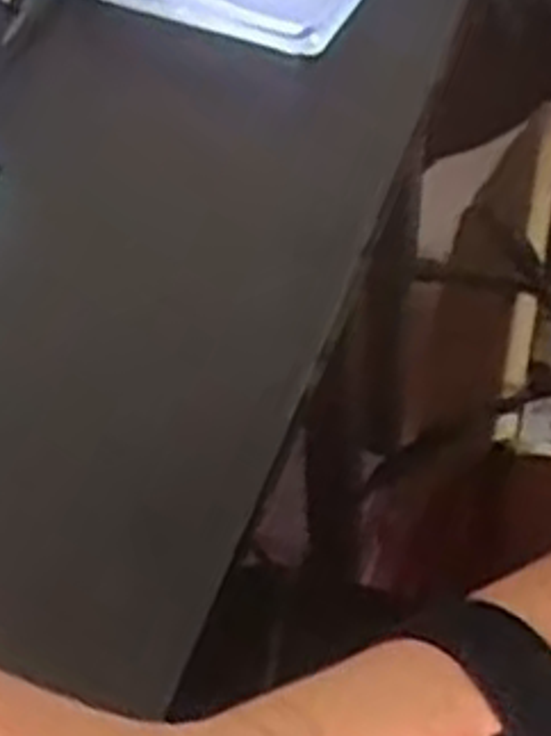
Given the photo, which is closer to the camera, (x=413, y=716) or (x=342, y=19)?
(x=413, y=716)

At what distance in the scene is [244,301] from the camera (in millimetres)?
537

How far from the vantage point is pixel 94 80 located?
1.599 ft

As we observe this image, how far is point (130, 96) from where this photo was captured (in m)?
0.485

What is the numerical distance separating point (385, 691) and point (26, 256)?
0.987 feet

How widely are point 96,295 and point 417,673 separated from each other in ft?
0.935

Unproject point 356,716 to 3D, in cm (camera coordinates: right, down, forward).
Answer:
(1.7, 7.3, 28.2)

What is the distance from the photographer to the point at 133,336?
21.78 inches

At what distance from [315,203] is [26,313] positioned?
0.137 m

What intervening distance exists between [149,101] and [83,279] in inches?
3.49

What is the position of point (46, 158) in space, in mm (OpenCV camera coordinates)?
(-88, -81, 513)

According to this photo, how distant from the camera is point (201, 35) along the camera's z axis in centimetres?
45.5

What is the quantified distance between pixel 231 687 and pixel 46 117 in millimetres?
283

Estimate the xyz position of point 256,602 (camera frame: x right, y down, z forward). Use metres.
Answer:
(-0.009, 0.111, 0.633)

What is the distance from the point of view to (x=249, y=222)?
0.507m

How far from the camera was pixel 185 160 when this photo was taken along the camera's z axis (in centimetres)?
49.6

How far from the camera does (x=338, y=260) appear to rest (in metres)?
0.511

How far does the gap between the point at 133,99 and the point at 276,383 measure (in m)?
0.141

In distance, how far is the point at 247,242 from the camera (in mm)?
515
